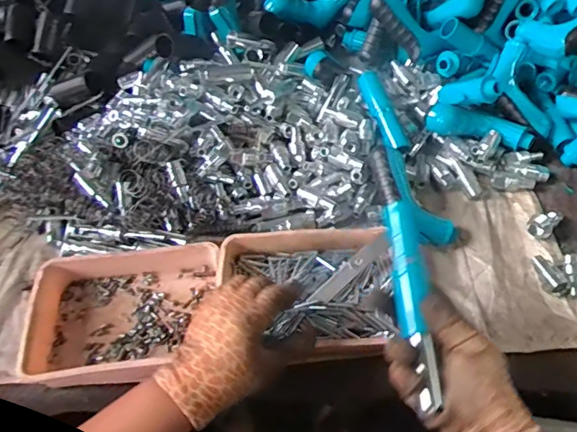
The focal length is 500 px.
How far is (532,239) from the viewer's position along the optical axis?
1.897 ft

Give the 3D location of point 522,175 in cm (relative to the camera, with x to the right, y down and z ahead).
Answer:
(29.7, -5.2, 62.2)

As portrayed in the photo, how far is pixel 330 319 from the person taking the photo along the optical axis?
1.774 feet

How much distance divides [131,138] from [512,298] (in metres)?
0.484

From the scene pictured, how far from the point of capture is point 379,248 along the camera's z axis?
0.556m

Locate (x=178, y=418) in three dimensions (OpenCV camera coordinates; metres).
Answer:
(-0.095, 0.176, 0.437)

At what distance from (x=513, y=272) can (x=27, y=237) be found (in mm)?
587

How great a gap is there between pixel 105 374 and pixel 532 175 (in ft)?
1.791

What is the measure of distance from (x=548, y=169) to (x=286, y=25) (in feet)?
1.379

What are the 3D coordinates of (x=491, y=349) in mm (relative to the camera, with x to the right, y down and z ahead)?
(158, 104, 381)

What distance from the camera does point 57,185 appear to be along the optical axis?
613mm

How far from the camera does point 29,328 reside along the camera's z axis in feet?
1.697

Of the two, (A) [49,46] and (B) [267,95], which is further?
(A) [49,46]

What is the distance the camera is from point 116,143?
2.028 feet

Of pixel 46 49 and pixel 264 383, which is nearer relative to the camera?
pixel 264 383

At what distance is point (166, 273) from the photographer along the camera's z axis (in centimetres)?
59.3

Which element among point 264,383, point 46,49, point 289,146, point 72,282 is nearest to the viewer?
point 264,383

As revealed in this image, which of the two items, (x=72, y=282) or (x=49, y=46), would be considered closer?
(x=72, y=282)

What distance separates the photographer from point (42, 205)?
0.635 m

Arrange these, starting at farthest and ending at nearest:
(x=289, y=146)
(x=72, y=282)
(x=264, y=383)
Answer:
1. (x=289, y=146)
2. (x=72, y=282)
3. (x=264, y=383)

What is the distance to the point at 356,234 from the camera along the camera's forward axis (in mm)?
568

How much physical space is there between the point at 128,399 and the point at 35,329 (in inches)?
5.87

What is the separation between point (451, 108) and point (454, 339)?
1.127 ft
